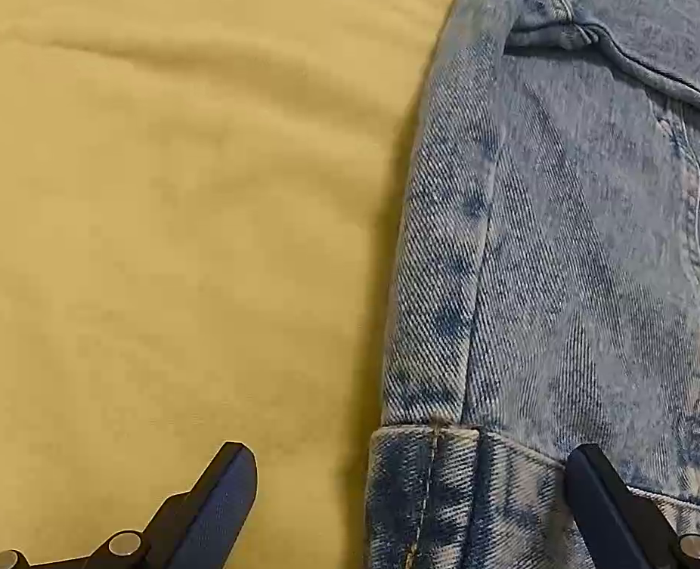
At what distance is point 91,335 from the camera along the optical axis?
0.387 feet

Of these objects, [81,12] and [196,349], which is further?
[81,12]

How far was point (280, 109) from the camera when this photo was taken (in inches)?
6.09

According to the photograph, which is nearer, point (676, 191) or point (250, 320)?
point (250, 320)

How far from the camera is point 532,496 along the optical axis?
0.103m

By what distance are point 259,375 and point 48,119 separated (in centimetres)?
12.7

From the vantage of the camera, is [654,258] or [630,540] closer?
[630,540]

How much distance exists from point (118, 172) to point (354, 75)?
0.091m

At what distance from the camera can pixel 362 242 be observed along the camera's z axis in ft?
0.462

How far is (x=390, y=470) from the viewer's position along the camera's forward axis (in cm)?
10.4

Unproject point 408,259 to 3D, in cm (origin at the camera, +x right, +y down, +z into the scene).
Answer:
(1.6, -0.7, 12.8)

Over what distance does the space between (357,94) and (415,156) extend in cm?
3.7

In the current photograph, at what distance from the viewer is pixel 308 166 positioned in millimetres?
148

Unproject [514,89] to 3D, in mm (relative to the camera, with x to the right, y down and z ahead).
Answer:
(65, -81, 172)

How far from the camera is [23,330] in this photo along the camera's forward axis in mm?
115

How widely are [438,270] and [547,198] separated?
5.8 cm

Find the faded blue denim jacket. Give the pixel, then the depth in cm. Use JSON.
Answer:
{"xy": [651, 268], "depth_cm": 14.9}

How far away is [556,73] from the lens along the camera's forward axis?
18.3 centimetres
